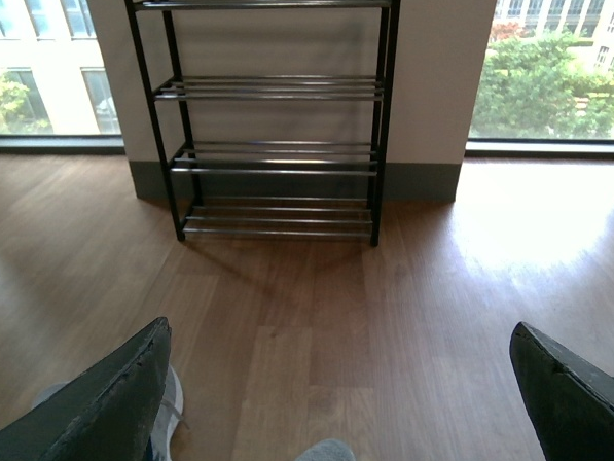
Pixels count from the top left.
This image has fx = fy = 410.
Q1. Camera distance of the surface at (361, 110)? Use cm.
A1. 107.1 centimeters or so.

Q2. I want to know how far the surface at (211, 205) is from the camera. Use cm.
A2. Depth: 120.4 centimeters.

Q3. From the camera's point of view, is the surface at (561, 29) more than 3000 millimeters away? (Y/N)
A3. N.

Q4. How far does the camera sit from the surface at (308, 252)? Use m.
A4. Roughly 0.987 meters from the viewpoint.

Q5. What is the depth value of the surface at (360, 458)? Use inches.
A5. That's 22.5 inches.

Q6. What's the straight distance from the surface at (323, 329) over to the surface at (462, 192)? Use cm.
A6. That's roughly 71.3 centimeters.

